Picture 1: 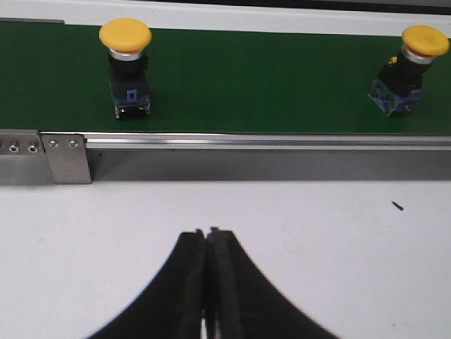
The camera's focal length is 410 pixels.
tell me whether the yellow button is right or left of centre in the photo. left
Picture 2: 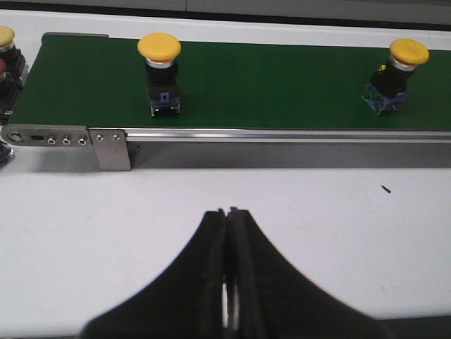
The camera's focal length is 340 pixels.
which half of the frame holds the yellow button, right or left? left
